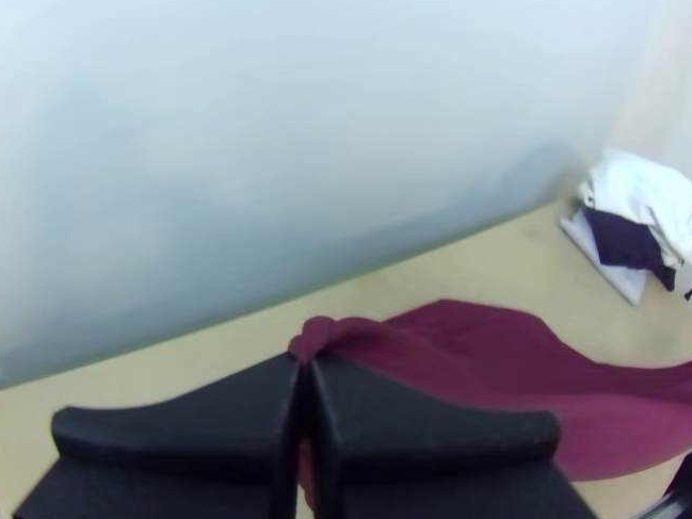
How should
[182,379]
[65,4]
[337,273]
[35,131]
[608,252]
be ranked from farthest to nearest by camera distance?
1. [337,273]
2. [608,252]
3. [182,379]
4. [35,131]
5. [65,4]

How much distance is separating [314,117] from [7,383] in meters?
0.751

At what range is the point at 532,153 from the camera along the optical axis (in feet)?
2.331

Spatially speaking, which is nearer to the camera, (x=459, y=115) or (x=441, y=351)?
(x=441, y=351)

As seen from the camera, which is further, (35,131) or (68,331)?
(68,331)

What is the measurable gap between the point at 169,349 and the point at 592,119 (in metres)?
1.017

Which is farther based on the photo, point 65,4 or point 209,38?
point 209,38

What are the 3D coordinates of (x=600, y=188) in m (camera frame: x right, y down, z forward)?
(0.447, -0.122, 0.519)

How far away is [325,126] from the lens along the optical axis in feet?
1.448

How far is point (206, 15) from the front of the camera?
27.1 cm

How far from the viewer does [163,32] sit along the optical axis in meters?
0.263

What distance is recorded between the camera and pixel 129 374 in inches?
14.58

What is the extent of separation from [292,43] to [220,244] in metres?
0.294

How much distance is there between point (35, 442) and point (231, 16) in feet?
1.759

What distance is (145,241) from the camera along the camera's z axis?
43.3 cm

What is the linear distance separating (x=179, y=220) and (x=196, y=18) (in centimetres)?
25.7

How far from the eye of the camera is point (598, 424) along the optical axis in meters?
0.364

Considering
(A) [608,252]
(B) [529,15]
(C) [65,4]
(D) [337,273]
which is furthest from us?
(D) [337,273]

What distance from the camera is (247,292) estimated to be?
60.8 centimetres

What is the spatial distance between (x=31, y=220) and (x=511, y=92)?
2.410ft

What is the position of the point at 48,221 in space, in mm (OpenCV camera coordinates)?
(-351, -47, 331)

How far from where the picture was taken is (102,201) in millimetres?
358

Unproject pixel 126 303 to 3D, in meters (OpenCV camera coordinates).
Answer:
(-0.334, 0.068, 0.489)
